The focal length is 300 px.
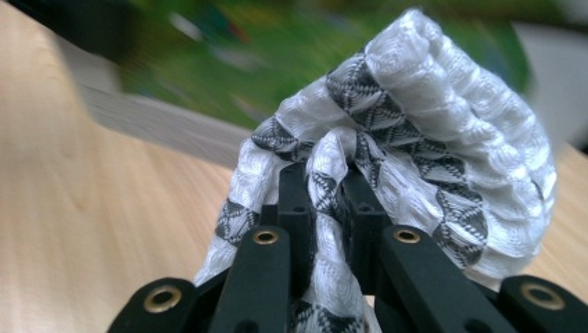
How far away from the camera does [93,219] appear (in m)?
0.184

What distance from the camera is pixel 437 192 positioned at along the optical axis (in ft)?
0.312

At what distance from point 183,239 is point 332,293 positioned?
0.451 feet

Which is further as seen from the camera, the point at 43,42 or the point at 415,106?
the point at 43,42

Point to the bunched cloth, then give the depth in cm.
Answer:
(418,139), 9.3 cm

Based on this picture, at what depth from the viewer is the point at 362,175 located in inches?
3.72

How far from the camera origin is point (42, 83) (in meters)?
0.255

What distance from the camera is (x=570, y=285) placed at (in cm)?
21.7

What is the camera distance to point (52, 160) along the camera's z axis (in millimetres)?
207

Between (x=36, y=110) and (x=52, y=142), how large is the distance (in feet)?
0.134

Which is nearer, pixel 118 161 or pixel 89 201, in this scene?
pixel 89 201

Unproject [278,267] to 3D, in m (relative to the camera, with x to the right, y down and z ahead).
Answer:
(-0.003, 0.020, 0.060)

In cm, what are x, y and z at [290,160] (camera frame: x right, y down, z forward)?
(-0.1, -0.3, 10.7)

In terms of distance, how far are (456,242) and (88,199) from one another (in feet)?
0.683

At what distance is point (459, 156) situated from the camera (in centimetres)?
9.3

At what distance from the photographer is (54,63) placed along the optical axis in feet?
0.906

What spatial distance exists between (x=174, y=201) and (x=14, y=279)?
8.7cm

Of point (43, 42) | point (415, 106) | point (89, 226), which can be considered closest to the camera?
point (415, 106)
